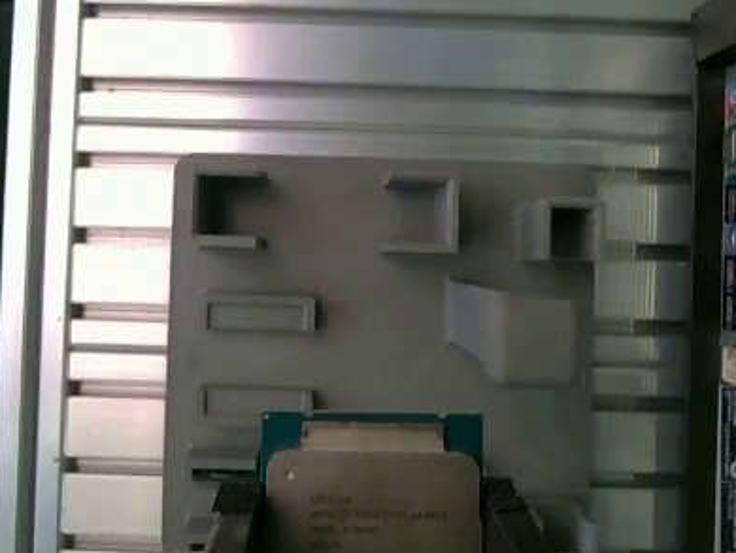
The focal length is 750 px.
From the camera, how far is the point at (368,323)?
38.8 centimetres.

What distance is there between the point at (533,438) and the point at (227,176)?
20.7 centimetres.

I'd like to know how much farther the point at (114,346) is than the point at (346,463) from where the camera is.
23.9 centimetres.

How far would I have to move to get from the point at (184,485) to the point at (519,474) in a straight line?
17.1 centimetres.

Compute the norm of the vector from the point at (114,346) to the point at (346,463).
27.2 centimetres.

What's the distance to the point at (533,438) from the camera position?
39.6 centimetres.

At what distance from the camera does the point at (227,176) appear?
38.1 centimetres.

